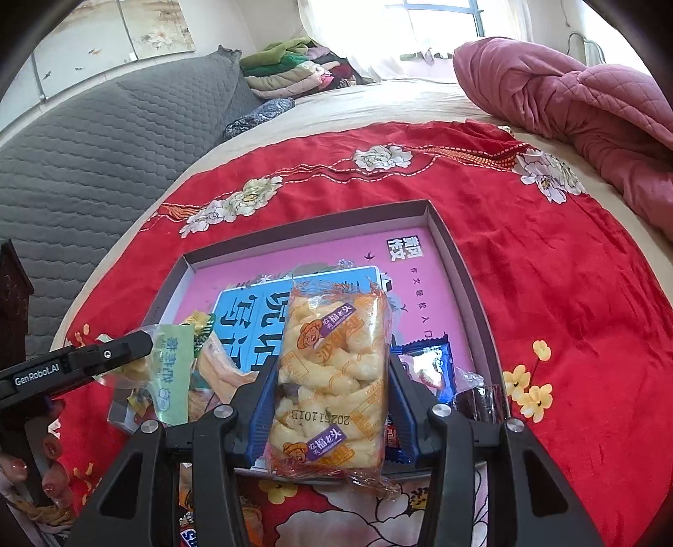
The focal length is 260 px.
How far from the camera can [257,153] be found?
1.716 feet

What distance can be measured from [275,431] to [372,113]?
2.607 feet

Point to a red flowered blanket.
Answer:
(568, 273)

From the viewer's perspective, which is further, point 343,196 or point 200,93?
point 200,93

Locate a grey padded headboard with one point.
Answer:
(104,138)

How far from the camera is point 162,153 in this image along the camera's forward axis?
0.702 m

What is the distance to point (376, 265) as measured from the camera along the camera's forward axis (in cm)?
23.1

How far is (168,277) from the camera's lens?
26.7 centimetres

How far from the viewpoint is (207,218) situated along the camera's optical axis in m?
0.398

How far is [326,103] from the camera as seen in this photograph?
2.962 feet

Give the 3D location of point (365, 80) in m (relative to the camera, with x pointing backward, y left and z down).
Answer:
(-1.690, -0.280, -1.887)

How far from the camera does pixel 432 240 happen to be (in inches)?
9.12

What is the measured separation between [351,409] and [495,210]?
253 mm

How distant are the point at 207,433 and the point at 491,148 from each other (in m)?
0.452

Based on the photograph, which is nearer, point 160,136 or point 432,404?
point 432,404

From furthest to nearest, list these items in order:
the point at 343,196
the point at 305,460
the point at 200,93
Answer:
1. the point at 200,93
2. the point at 343,196
3. the point at 305,460

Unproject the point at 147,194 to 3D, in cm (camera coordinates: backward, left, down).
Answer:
(-65.9, 62.7, -33.9)

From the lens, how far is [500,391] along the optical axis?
0.105m

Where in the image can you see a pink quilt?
[589,109]

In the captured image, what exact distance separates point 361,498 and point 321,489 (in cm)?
2.4
